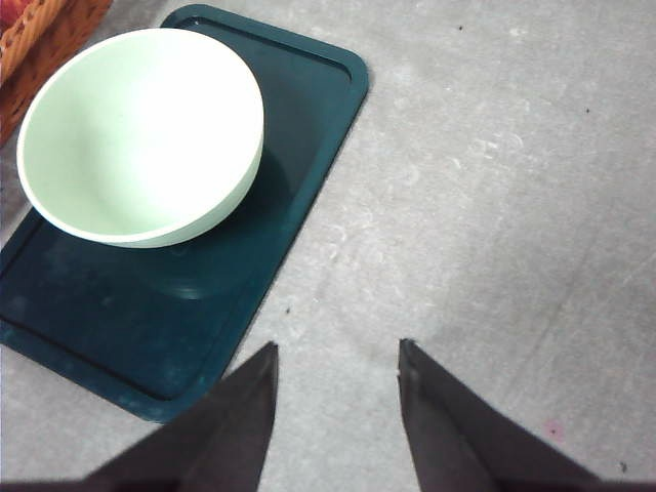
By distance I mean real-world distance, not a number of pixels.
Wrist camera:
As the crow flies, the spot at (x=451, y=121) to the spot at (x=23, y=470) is 0.33 m.
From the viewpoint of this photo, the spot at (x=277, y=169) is 0.30 m away.
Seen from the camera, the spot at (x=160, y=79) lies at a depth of 0.29 m.
